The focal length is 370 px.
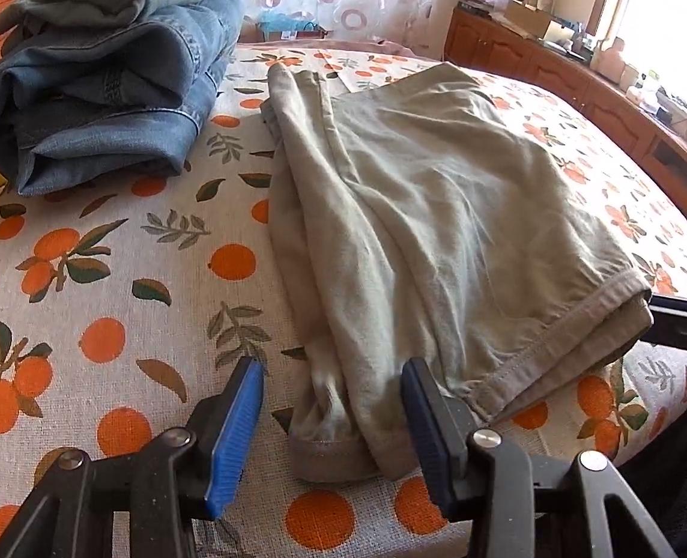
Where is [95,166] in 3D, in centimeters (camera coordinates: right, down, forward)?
(-12.0, -5.5, 14.5)

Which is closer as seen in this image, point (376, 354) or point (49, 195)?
point (376, 354)

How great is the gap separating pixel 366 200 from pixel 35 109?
0.187 m

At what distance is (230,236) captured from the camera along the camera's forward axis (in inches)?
6.43

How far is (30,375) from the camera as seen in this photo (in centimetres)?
10.1

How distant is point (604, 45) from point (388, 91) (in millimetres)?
1835

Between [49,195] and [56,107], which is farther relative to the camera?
[49,195]

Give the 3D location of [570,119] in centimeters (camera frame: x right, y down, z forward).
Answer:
(31.8, -22.2, 41.3)

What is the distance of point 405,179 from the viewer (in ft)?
0.592

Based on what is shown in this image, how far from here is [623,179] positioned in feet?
1.050

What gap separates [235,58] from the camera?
335 millimetres

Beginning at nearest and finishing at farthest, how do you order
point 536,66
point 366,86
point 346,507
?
point 346,507 < point 366,86 < point 536,66

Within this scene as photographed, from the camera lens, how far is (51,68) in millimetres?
120

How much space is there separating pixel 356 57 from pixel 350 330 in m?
0.379

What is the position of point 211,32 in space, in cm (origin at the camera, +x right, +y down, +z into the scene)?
(-7.4, -14.0, 16.6)

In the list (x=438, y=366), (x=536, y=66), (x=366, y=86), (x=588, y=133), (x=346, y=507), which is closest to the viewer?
(x=346, y=507)

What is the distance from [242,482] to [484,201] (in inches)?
6.48

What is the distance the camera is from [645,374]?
0.491 feet

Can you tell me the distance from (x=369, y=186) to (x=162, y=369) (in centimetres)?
12.0

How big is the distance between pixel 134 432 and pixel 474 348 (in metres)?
0.121

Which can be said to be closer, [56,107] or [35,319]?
[35,319]

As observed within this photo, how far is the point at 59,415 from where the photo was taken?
0.096 metres

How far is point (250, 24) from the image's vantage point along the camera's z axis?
1567 mm
